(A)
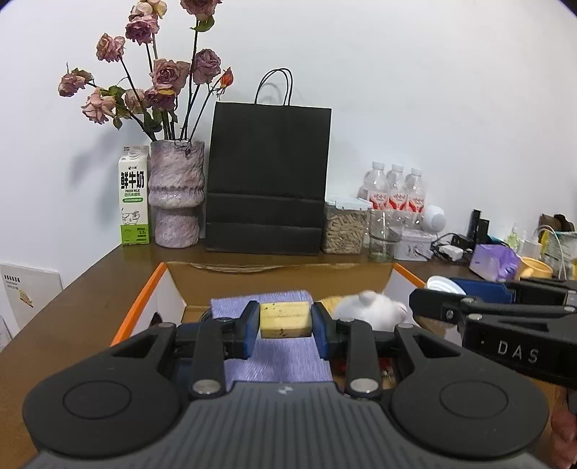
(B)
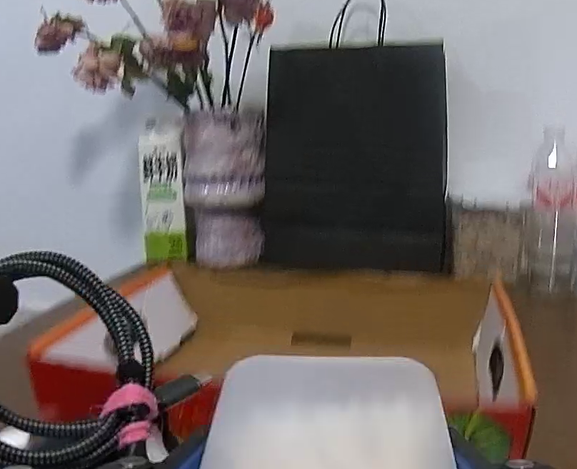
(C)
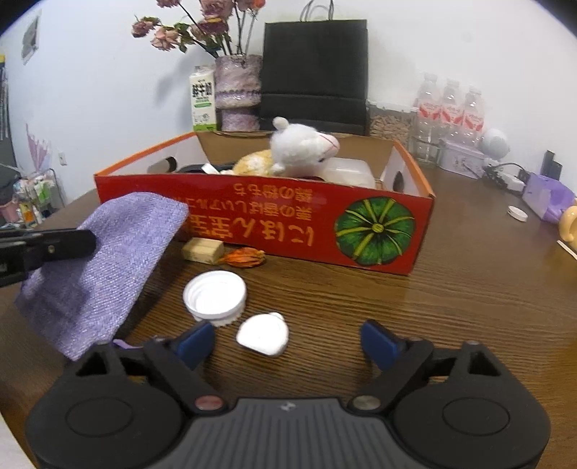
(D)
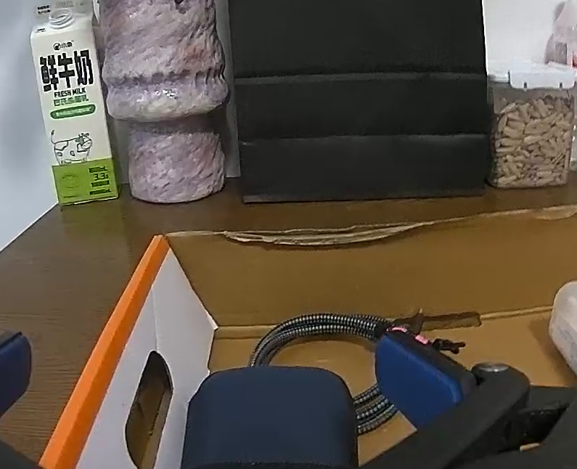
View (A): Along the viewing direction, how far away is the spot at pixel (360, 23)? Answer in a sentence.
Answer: As far as I can tell, the spot at pixel (360, 23) is 21.8 inches from the camera.
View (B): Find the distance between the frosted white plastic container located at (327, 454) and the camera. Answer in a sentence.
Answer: The depth of the frosted white plastic container located at (327, 454) is 3.8 inches.
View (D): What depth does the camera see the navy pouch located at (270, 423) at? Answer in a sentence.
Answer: The navy pouch located at (270, 423) appears at a camera distance of 8.4 inches.
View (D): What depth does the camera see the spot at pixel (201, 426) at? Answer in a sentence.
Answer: The spot at pixel (201, 426) has a depth from the camera of 8.5 inches.
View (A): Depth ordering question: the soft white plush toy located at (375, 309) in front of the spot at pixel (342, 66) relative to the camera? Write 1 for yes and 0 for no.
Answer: 1
